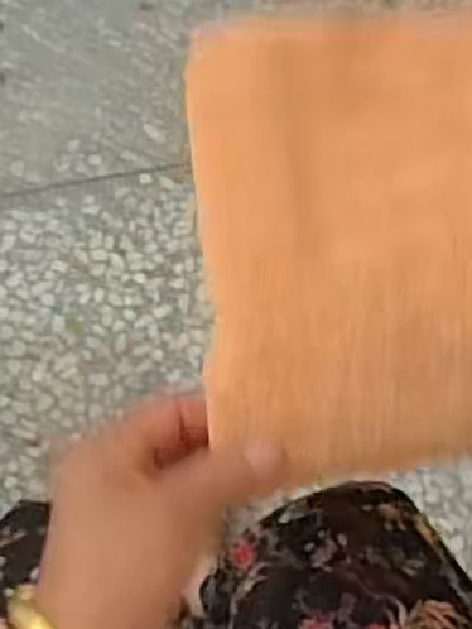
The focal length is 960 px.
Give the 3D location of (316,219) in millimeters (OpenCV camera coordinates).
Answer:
(29, -35, 357)

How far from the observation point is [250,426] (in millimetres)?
358

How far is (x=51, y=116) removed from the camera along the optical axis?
1.40 meters

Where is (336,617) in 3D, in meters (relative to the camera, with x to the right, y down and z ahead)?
(0.050, 0.152, 0.479)

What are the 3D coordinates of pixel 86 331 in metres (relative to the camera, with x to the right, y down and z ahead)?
(-0.188, 0.022, 1.192)

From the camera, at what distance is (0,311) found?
3.944 feet

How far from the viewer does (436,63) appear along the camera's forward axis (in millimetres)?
377

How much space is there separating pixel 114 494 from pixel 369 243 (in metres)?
0.13

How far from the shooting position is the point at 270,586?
51.6 cm

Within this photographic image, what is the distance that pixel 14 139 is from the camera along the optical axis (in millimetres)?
1368

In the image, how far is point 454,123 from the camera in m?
0.37

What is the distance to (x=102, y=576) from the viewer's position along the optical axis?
0.32m

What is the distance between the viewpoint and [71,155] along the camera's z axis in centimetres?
135.5
